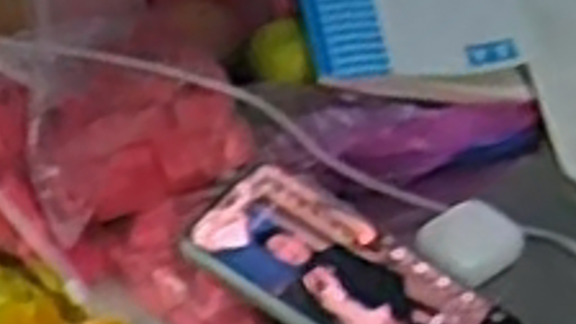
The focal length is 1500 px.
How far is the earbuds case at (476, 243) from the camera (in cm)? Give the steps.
Opposite edges: (435, 215), (507, 270)
Actual span: about 4.6 cm
Apparent span = sqrt((507 - 435)^2 + (270 - 215)^2) = 91 px
Depth = focal length * actual span / apparent span = 1500 * 4.6 / 91 = 75.8 cm
